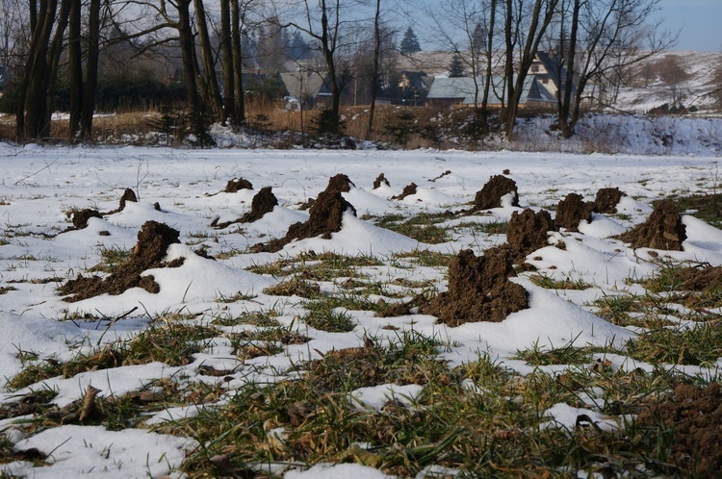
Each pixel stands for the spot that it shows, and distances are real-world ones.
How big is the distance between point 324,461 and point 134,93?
127ft

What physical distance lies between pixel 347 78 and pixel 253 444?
99.3ft

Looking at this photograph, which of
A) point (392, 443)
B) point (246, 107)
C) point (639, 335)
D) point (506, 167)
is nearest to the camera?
point (392, 443)

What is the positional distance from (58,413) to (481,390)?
1.54 metres

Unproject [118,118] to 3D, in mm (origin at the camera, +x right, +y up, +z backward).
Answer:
(-10112, 5046, -27125)

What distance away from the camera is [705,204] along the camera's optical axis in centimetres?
955

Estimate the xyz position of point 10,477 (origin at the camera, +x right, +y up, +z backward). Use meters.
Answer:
(-1.03, -0.70, -1.90)

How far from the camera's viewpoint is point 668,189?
12094 millimetres

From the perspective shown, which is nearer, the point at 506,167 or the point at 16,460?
the point at 16,460

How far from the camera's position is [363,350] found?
2895 millimetres

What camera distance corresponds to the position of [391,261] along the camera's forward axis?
5.54 metres

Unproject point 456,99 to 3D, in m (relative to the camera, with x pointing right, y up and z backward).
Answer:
(11.67, 17.06, -79.12)

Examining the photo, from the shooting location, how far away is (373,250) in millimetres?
5945

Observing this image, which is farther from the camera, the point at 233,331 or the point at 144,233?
the point at 144,233

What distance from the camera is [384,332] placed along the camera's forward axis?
3.38m

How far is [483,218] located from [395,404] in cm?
609

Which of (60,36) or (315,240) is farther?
(60,36)

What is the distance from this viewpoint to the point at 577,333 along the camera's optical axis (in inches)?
128

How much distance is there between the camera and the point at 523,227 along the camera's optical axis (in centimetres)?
568

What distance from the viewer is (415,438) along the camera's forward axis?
203 centimetres

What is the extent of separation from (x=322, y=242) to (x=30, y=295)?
2.53 meters

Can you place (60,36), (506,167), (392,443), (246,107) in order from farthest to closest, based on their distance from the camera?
(246,107), (60,36), (506,167), (392,443)

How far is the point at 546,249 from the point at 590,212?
67.3 inches
